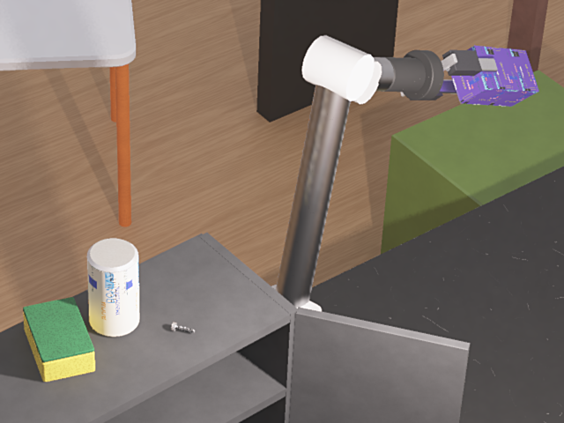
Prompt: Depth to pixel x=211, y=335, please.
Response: approx. 2.52m

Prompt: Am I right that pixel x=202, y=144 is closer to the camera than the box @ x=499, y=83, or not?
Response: no

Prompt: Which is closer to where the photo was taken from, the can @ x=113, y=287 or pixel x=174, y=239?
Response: the can @ x=113, y=287

